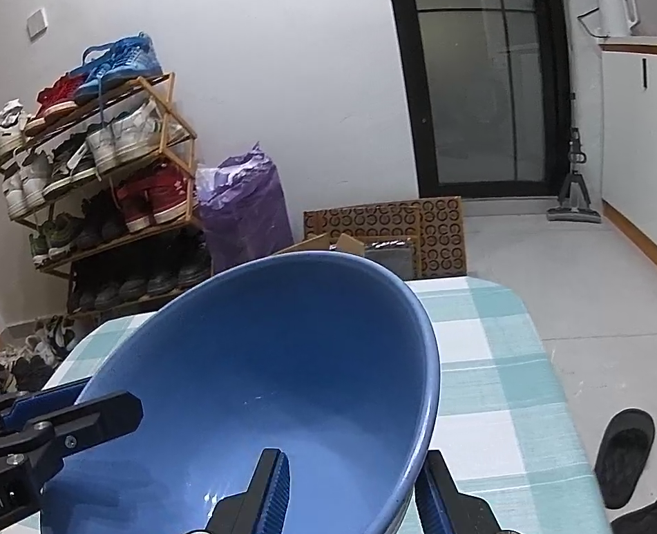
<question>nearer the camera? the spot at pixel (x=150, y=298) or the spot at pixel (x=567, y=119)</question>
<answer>the spot at pixel (x=150, y=298)</answer>
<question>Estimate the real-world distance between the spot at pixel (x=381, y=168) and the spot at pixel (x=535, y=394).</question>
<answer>around 103 centimetres</answer>
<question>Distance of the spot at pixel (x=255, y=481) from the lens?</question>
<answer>around 9 centimetres</answer>
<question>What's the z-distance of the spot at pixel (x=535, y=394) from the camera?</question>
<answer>around 36 centimetres</answer>
